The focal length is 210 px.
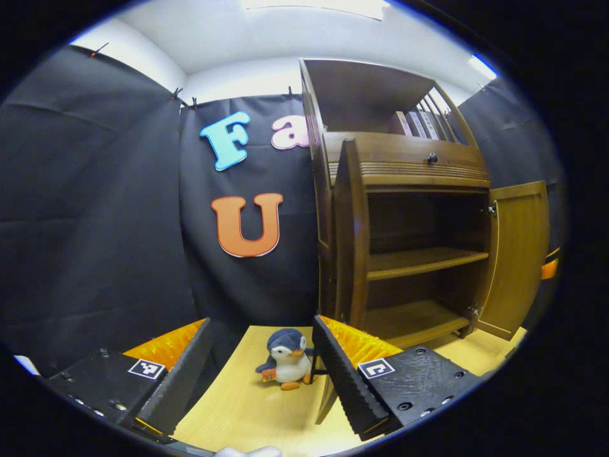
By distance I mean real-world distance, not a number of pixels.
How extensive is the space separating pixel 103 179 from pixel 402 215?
1067 millimetres

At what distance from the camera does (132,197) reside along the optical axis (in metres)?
0.476

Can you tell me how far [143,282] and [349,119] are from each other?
1094mm

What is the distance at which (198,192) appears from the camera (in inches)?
30.80

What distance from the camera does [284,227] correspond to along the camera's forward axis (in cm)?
84.1

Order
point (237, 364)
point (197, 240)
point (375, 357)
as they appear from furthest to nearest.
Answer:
point (197, 240) → point (237, 364) → point (375, 357)

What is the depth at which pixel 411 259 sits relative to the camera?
532 mm

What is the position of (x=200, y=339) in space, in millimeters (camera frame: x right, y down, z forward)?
(-61, 80, 96)

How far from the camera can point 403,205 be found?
758 millimetres

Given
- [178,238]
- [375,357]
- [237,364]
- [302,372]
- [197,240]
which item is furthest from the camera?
[197,240]

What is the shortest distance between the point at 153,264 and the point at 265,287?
479 mm

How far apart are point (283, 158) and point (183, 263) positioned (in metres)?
0.664

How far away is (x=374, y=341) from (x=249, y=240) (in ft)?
2.566

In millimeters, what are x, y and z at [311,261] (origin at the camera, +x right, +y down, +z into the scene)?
(31, 158, 845)

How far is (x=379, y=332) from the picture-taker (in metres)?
0.532

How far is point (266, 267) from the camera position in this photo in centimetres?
83.4

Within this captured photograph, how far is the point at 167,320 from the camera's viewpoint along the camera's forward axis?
540 mm

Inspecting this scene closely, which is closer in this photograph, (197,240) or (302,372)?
(302,372)

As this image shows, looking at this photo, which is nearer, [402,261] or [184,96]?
[402,261]

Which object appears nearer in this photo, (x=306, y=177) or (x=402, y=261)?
(x=402, y=261)

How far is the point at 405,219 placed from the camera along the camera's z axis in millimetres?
758

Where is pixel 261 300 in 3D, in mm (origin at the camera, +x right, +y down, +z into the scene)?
(-183, 364, 834)
